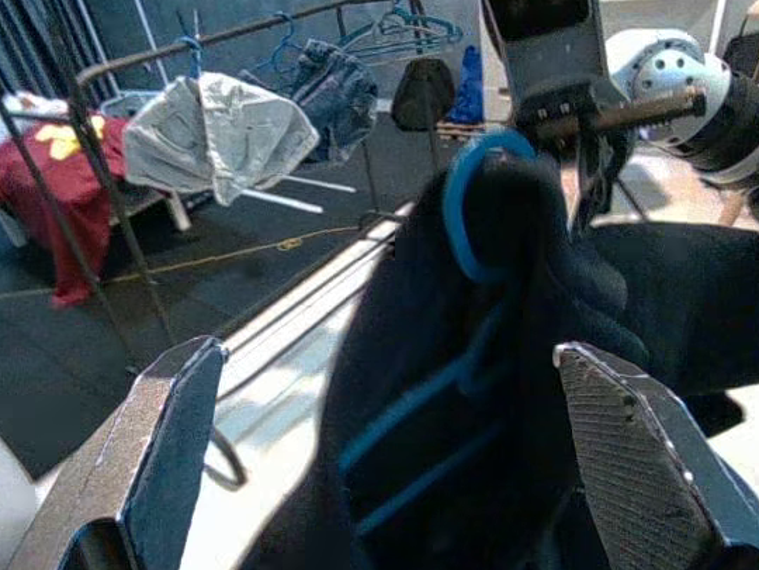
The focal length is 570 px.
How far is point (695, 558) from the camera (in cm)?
6.8
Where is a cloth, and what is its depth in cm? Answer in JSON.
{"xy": [219, 134], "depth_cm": 108.2}
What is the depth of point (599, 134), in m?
0.255
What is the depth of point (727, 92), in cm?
34.7
